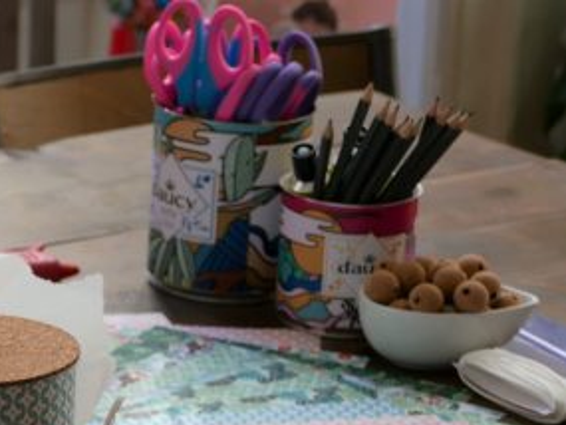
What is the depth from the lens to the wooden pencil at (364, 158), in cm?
237.7
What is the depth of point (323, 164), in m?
2.403
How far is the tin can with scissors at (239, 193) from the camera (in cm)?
245.4
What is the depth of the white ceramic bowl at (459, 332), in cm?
235.6
